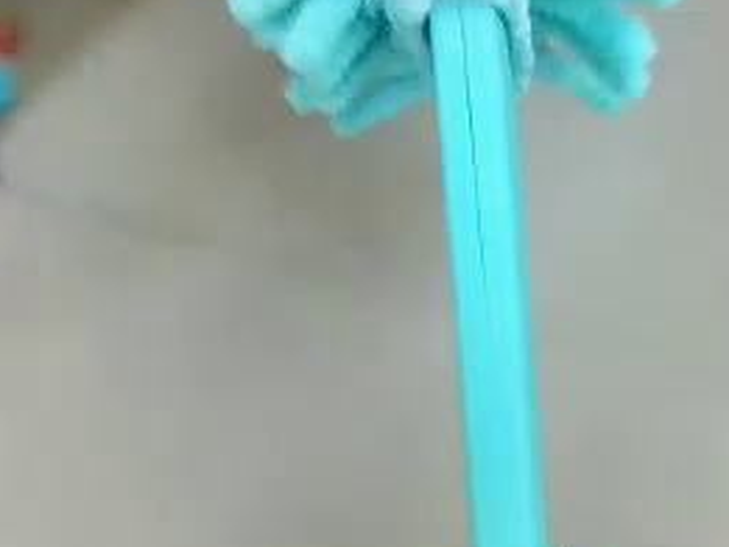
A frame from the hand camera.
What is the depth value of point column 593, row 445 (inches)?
about 16.8 inches
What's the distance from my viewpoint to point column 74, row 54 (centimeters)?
about 43.8 centimeters
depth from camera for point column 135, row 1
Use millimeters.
about 441 millimeters
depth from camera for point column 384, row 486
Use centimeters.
about 42.2 centimeters
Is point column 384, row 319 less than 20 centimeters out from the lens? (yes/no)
no
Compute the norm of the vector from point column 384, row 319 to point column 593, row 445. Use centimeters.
about 10.6 centimeters
